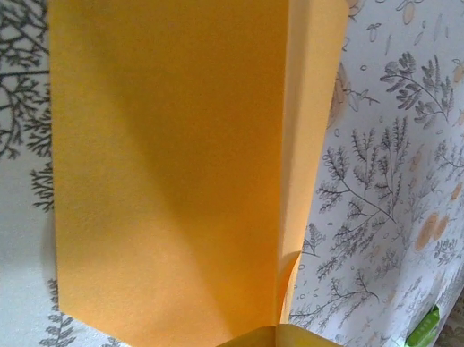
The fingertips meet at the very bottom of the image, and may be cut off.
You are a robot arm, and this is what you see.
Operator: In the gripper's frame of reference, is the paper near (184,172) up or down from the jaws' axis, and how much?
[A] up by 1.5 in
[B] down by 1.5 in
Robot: A
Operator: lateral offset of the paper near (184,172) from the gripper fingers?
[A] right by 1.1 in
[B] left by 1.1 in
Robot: B
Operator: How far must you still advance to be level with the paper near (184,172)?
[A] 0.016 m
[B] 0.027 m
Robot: B
